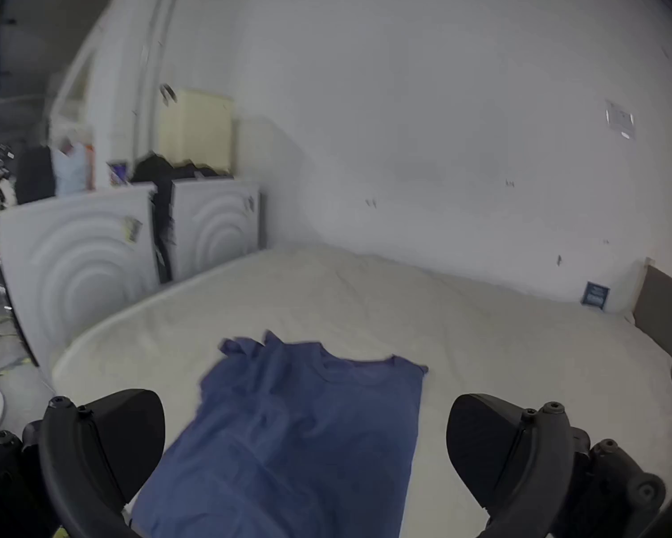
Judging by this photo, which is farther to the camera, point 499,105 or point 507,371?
point 499,105

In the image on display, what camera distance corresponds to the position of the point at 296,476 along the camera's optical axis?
10.09 inches

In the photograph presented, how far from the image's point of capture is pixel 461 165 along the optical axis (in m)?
0.998

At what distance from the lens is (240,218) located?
3.907ft

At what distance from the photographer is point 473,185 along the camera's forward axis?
39.47 inches

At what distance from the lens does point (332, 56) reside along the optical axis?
3.400 ft

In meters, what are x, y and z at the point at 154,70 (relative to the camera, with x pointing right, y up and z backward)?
(-1.206, 1.393, -1.077)

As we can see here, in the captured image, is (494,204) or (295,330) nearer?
(295,330)

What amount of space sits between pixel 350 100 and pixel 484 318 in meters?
1.131

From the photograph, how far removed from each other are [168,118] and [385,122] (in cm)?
109.7

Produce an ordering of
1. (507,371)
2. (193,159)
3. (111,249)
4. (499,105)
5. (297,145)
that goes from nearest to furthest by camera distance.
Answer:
1. (507,371)
2. (111,249)
3. (499,105)
4. (193,159)
5. (297,145)

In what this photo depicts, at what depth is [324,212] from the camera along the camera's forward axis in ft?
4.344

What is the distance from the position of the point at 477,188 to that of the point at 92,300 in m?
1.546

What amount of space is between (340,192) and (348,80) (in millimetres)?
603

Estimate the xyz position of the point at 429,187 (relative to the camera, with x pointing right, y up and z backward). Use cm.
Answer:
(43.7, 37.0, -108.4)

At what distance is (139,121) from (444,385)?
2.049 m

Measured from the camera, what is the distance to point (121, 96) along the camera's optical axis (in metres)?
0.955

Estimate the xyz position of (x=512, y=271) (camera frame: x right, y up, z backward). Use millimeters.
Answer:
(838, -13, -1026)

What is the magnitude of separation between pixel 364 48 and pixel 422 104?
1.409 feet

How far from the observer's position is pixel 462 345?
0.573 metres

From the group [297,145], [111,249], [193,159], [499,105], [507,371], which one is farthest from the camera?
[297,145]

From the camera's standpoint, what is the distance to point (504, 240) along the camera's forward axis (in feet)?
3.306

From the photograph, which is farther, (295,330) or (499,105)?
(499,105)
